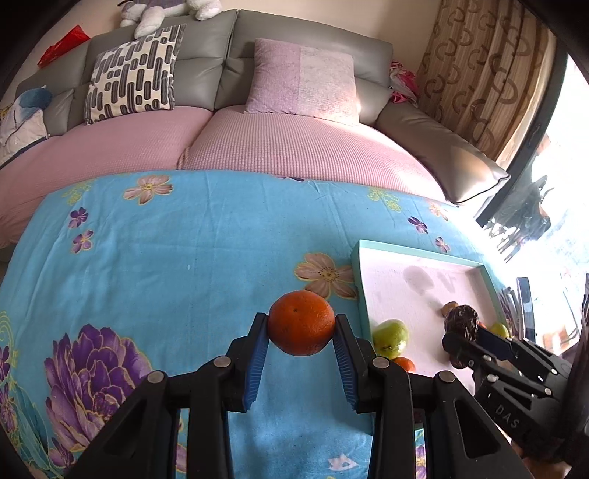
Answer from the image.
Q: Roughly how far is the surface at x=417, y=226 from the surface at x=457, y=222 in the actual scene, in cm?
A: 18.3 centimetres or so.
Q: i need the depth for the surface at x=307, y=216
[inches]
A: Its depth is about 13.2 inches.
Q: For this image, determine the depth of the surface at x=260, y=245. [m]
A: 0.282 metres from the camera.
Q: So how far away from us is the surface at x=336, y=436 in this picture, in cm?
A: It's roughly 16.0 centimetres from the lens.
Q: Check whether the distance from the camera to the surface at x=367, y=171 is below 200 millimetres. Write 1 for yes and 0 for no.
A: 0
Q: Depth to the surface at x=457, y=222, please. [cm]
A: Somewhere near 46.3 centimetres.
